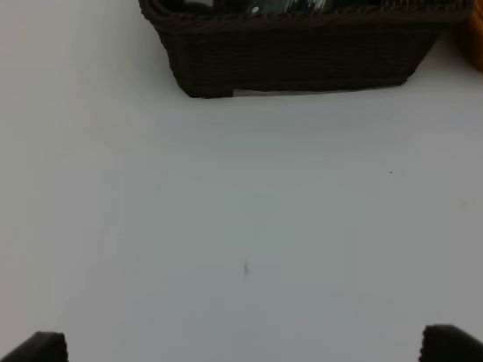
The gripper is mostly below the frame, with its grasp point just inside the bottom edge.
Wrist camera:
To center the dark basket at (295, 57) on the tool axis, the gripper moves six centimetres to the right and one centimetre up.
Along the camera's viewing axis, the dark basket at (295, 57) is fifty centimetres out.
